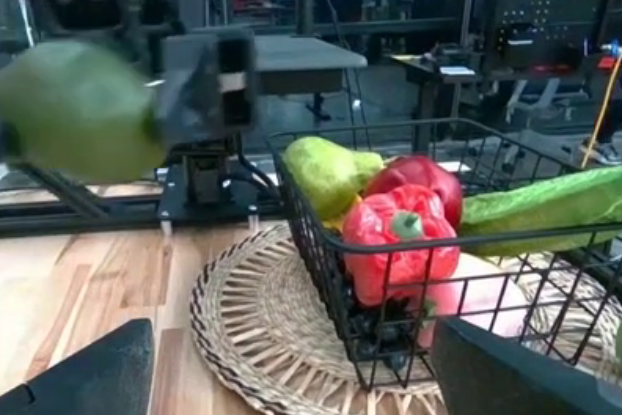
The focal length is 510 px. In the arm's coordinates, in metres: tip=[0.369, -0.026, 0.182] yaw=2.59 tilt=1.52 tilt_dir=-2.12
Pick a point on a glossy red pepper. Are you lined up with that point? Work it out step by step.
Glossy red pepper: at (376, 274)
Spot straight below the gripper: below the image
Offset right in the image ≈ 0.064 m
Offset up in the image ≈ 0.188 m
Image right, in the arm's axes = (cos(yaw), sin(yaw)) = (cos(2.59), sin(2.59)) = (-0.852, 0.524)
Image up, in the arm's axes = (-sin(yaw), cos(yaw)) = (-0.524, -0.852)
Move = offset right × image right + offset up × image up = 0.064 × (-0.852, 0.524) + 0.188 × (-0.524, -0.852) = (-0.153, -0.127) m
New position = tip + move = (0.369, -0.026) + (-0.153, -0.127) = (0.216, -0.153) m
Distance to move = √((-0.153)² + (-0.127)²) = 0.199 m
Lined up (within 0.02 m)? 0.199 ≥ 0.02, so no
